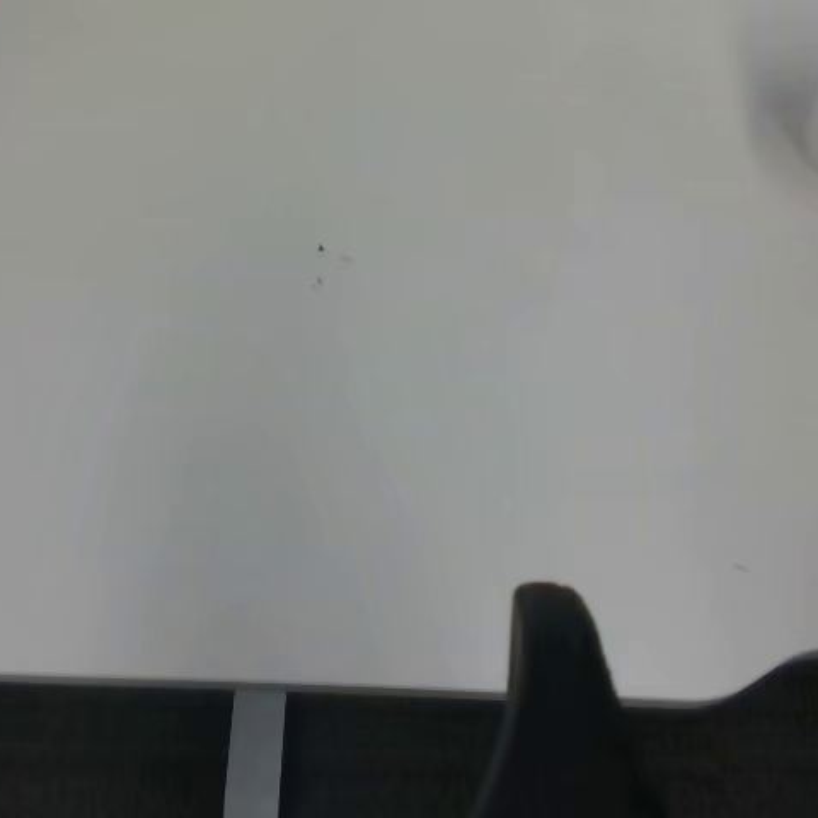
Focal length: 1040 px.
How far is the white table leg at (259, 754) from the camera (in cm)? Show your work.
Real span ≈ 6.5 cm
Edge pixels: (229, 753), (282, 756)
Span in the image = √((282 − 229)² + (756 − 753)²) = 53 px
Distance = focal length × real span ÷ span in the image = 1040 × 6.5 ÷ 53 = 127.5 cm
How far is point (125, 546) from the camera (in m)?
0.512
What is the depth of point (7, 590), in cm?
50.2
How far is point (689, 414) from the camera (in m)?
0.541
